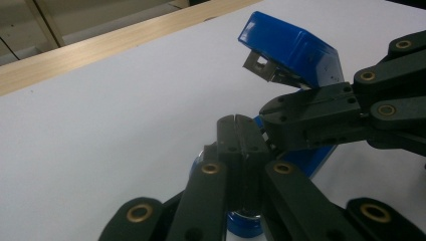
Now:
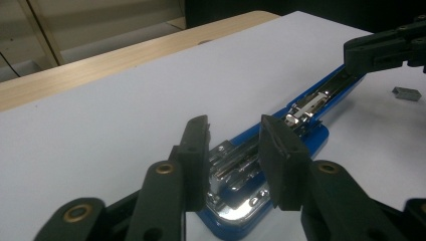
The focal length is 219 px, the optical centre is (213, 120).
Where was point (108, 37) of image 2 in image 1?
[109, 20]
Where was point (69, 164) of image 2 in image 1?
[68, 153]
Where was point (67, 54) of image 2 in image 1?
[69, 39]
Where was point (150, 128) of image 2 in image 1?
[154, 112]
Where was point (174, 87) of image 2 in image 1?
[179, 68]
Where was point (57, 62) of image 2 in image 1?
[59, 47]
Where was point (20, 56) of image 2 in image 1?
[22, 42]
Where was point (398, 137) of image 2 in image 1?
out of view
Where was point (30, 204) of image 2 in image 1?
[27, 197]
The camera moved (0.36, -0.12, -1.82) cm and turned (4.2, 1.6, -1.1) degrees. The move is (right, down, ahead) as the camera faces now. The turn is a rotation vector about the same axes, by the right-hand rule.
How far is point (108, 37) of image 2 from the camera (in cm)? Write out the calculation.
Match in image 1: (109, 20)
Lens distortion: small
Corrected for the turn = (109, 20) rotated by (-4.2, -1.6, 1.1) degrees = (106, 36)
Shift in x = 106 − 108 = -2 px, too small to triangulate
Depth ≈ 128.4 cm
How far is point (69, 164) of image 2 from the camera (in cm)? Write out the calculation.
Match in image 1: (68, 153)
Lens distortion: small
Corrected for the turn = (68, 153) rotated by (-4.2, -1.6, 1.1) degrees = (56, 167)
Shift in x = 56 − 69 = -13 px
Pixels from centre = 56 − 213 = -157 px
Depth = (focal length × move right − pixels from centre × move ahead) / shift = (219 × 0.36 − (-157) × (-1.82)) / (-13) = (78.84 − 285.74) / (-13) = -206.9 / (-13) = 15.9 cm
